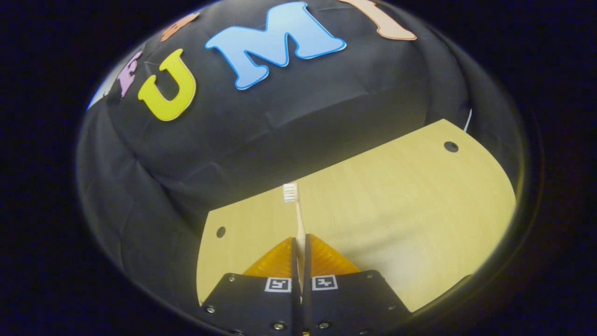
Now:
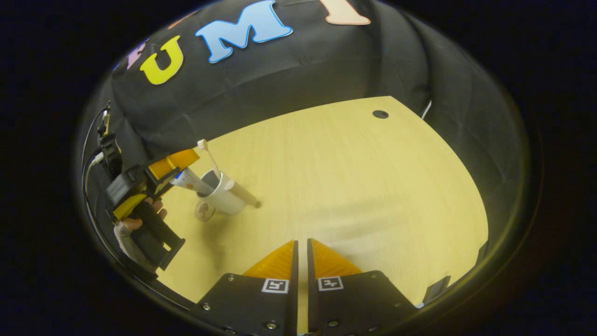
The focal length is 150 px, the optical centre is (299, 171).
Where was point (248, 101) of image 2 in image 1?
[303, 143]
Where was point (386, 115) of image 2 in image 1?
[456, 147]
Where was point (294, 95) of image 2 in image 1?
[361, 133]
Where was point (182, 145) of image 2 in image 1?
[215, 198]
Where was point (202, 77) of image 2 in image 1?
[229, 110]
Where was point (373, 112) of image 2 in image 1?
[444, 144]
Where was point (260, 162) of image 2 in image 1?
[355, 233]
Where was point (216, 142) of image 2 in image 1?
[267, 198]
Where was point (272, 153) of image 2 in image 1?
[367, 219]
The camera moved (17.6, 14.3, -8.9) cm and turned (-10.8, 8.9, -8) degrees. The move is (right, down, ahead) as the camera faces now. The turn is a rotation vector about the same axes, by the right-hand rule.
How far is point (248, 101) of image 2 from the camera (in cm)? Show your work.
Same point in image 1: (303, 143)
Lens distortion: too large to triangulate
Depth by eye: about 54.0 cm
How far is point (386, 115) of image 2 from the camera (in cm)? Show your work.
Same point in image 1: (456, 147)
Lens distortion: too large to triangulate
Depth by eye: about 42.7 cm
